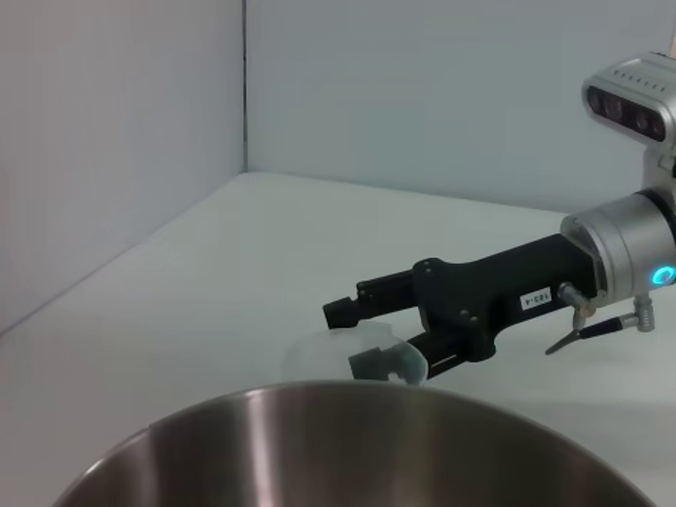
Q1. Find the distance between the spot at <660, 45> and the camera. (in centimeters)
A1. 75.9 cm, roughly.

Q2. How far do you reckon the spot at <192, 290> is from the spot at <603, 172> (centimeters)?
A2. 40.1 cm or so.

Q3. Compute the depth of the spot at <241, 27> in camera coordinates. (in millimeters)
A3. I'd estimate 855 mm.

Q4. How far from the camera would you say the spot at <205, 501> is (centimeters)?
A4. Maybe 35.4 cm.

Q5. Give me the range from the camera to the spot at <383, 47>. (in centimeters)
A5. Roughly 83.1 cm from the viewpoint.

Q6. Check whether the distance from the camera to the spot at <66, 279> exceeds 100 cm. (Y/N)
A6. N

